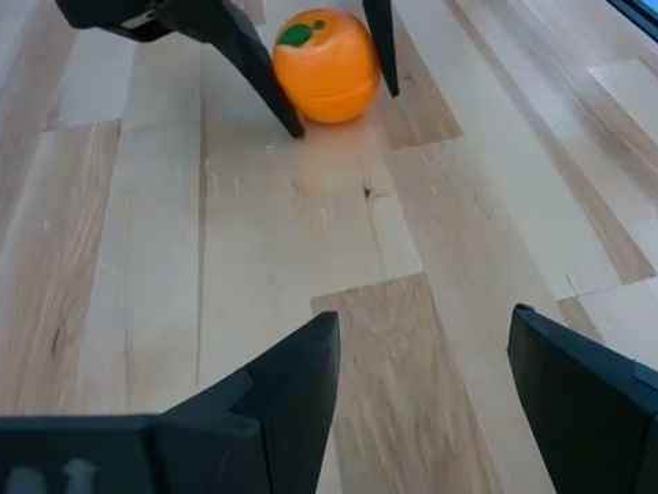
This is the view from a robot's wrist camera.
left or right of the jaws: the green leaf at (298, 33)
I'd say left.
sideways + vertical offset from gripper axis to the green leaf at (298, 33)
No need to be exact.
Shift 5 centimeters left and 8 centimeters up.
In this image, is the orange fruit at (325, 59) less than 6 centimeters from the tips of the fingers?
No
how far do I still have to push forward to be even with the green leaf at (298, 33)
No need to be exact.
Close to 13 centimeters.
